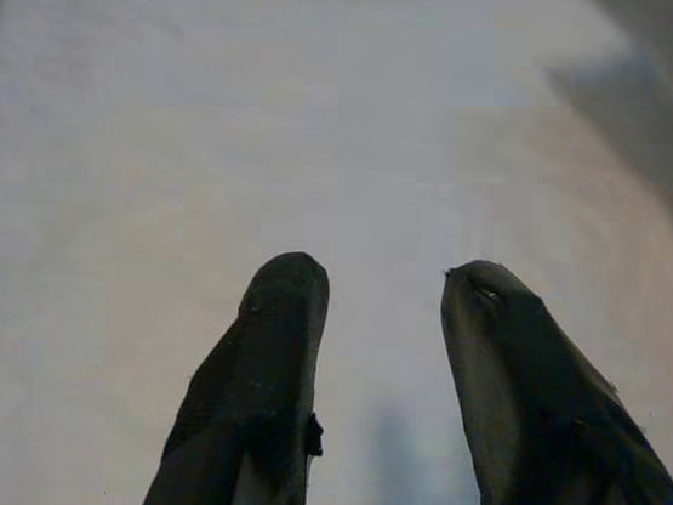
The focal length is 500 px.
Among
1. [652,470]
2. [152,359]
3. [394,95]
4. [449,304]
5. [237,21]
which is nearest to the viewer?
[652,470]

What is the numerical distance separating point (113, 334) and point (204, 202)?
11.1 cm

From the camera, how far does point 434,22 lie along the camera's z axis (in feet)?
1.363

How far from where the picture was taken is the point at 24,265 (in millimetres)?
376

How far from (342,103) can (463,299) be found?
324mm

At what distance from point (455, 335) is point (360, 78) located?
13.43 inches

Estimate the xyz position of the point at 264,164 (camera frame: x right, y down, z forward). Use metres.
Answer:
(-0.053, -0.066, 0.367)

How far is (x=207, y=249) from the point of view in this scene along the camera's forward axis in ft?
1.101

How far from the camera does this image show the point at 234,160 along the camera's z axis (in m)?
0.379

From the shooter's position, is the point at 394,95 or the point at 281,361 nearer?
the point at 281,361

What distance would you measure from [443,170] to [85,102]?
0.376m

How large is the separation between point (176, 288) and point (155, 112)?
0.667ft

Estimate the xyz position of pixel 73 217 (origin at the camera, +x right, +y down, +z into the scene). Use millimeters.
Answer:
(-210, -28, 392)

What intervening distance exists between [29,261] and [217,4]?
0.335 metres

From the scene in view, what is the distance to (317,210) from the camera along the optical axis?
0.329m

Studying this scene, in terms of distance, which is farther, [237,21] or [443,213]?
[237,21]

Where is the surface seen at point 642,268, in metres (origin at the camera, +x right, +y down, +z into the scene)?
(0.160, 0.009, 0.253)

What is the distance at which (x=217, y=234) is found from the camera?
341 millimetres

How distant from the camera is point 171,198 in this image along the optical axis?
0.374 m

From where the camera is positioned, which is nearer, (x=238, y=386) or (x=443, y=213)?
(x=238, y=386)

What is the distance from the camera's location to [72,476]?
27.0cm

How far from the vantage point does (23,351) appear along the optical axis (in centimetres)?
32.8

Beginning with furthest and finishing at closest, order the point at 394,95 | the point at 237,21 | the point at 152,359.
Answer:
the point at 237,21 > the point at 394,95 > the point at 152,359
